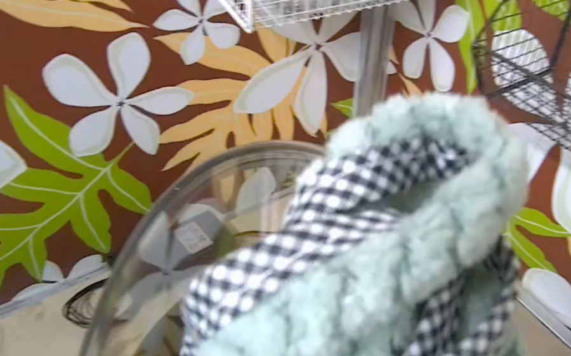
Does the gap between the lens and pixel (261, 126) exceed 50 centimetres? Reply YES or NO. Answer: YES.
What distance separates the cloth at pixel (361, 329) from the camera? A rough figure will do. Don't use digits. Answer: Six centimetres.
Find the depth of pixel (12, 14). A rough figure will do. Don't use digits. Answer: Forty-six centimetres.
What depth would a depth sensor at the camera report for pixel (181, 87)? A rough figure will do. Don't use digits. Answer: Fifty-eight centimetres.
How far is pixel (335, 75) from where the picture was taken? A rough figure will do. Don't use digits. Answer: Seventy centimetres.
